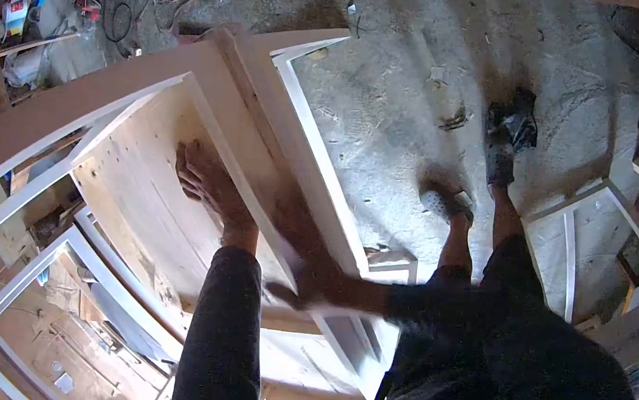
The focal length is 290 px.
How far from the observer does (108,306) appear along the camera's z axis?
120.4 centimetres

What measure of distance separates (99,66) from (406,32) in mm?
1931

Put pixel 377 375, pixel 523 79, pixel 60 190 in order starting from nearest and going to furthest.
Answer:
pixel 377 375 → pixel 523 79 → pixel 60 190

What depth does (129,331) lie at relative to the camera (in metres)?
1.28

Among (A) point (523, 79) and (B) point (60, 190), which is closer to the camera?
(A) point (523, 79)

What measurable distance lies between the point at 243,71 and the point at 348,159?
0.93 metres

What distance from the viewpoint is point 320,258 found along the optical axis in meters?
0.40

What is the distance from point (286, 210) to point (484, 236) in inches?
45.83

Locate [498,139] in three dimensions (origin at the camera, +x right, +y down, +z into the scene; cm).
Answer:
(69.7, -22.2, 94.4)

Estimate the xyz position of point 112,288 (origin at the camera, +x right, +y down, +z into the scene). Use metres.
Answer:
(-0.944, 0.425, 1.044)

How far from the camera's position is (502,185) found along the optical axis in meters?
0.98

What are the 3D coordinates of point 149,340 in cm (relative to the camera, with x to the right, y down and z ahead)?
(-88.1, 76.1, 120.7)

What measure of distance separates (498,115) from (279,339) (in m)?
1.05

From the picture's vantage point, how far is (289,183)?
386mm

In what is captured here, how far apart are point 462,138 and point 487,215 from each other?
1.239 feet

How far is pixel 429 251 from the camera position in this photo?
1.36 m

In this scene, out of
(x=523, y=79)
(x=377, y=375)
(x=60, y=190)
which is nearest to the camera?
(x=377, y=375)

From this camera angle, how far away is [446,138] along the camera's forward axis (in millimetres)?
1054

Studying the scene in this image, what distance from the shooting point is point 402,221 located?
132.3 centimetres

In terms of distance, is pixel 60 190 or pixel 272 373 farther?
pixel 60 190

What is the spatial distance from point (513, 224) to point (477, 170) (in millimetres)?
329

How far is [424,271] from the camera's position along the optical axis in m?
1.33
